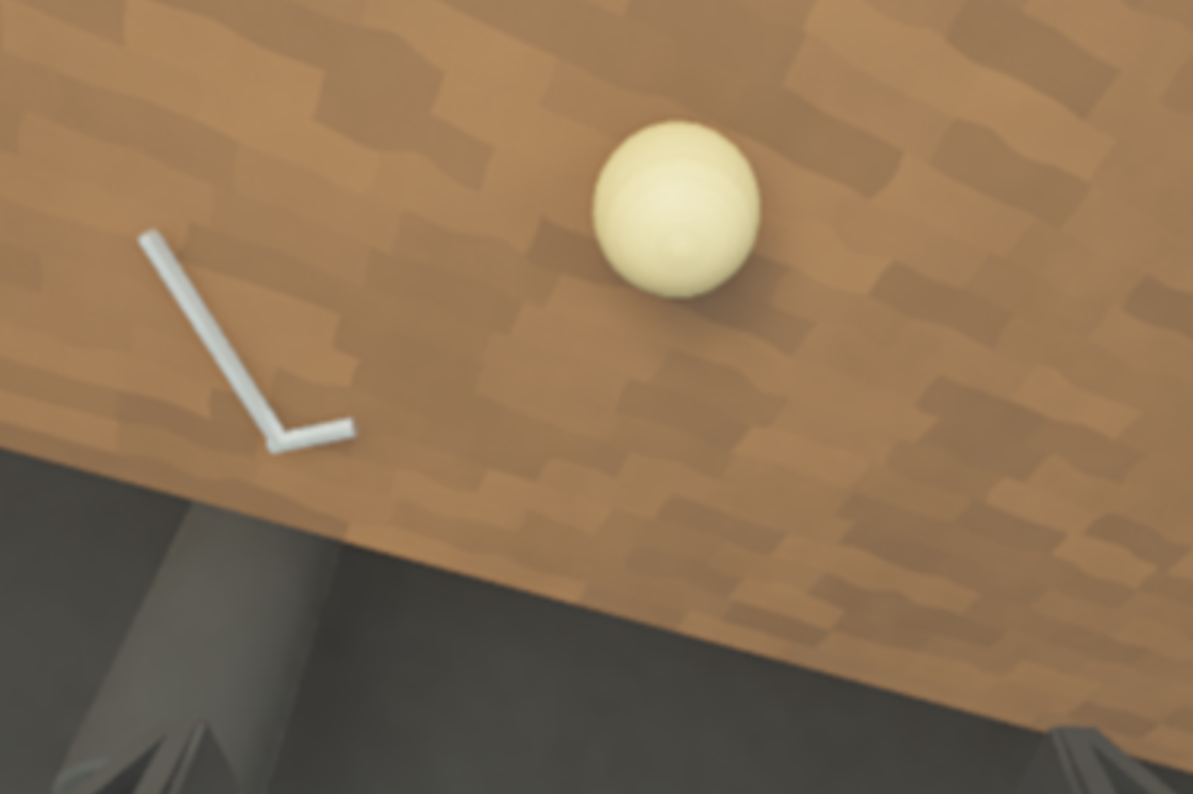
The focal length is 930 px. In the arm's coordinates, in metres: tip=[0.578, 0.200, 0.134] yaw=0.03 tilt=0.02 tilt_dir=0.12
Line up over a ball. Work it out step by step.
Ball: at (677, 208)
Where the gripper would land: (621, 187)
Offset right in the picture ≈ 0.013 m
Offset up in the picture ≈ -0.002 m
Picture right, in the arm's axes = (cos(yaw), sin(yaw)) = (cos(0.03), sin(0.03)) = (1.000, 0.030)
Picture up, in the arm's axes = (-sin(yaw), cos(yaw)) = (-0.030, 1.000)
Move = offset right * picture right + offset up * picture up = 0.013 * (1.000, 0.030) + (-0.002) * (-0.030, 1.000) = (0.013, -0.002) m
Goal = tip + move = (0.578, 0.200) + (0.013, -0.002) = (0.591, 0.198) m
Length of the move = sqrt(0.013^2 + (-0.002)^2) = 0.013 m
Lined up before moving (within 0.02 m)? 0.013 < 0.02, so yes
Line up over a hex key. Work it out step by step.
Hex key: at (231, 358)
Where the gripper would land: (621, 187)
Offset right in the picture ≈ -0.121 m
Offset up in the picture ≈ -0.067 m
Picture right, in the arm's axes = (cos(yaw), sin(yaw)) = (cos(0.03), sin(0.03)) = (1.000, 0.030)
Picture up, in the arm's axes = (-sin(yaw), cos(yaw)) = (-0.030, 1.000)
Move = offset right * picture right + offset up * picture up = -0.121 * (1.000, 0.030) + (-0.067) * (-0.030, 1.000) = (-0.119, -0.071) m
Goal = tip + move = (0.578, 0.200) + (-0.119, -0.071) = (0.459, 0.129) m
Length of the move = sqrt((-0.119)^2 + (-0.071)^2) = 0.139 m
Lined up before moving (within 0.02 m)? 0.139 >= 0.02, so no
